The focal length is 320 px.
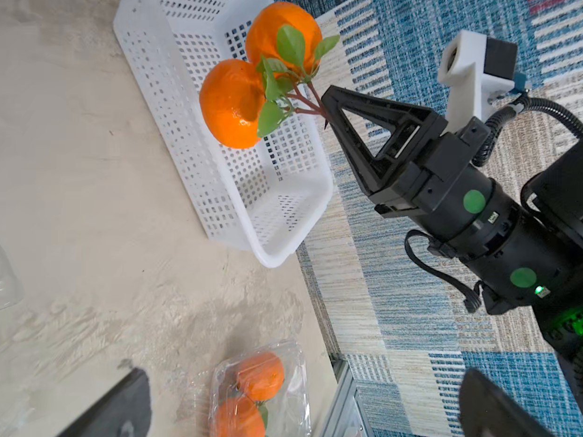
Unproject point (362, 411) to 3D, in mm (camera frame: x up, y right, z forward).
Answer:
(-425, 169, 753)

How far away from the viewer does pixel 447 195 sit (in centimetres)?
21.3

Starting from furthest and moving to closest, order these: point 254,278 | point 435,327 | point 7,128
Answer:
point 435,327 → point 254,278 → point 7,128

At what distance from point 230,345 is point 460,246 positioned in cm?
32.9

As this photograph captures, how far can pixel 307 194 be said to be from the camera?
0.548m

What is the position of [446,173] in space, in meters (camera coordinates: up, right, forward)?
(0.028, 0.103, 0.202)

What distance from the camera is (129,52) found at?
0.360m

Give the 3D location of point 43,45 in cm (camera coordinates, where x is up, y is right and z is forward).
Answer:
(15.5, -23.6, 30.7)

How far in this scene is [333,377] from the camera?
665 millimetres

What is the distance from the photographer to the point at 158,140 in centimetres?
39.8

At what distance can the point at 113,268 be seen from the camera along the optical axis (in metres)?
0.329

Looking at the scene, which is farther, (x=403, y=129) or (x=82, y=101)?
(x=82, y=101)

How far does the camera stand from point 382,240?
59.4 centimetres

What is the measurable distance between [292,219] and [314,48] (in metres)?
0.272

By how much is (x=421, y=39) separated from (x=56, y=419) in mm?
593

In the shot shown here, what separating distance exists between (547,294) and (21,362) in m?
0.398

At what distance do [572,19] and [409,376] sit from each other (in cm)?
63.4

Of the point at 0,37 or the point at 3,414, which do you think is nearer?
the point at 3,414

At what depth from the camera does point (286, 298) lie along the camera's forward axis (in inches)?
22.49

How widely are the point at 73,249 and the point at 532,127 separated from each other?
0.576 metres

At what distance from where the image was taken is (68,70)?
1.061 ft

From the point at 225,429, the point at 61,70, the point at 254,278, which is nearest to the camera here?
the point at 61,70
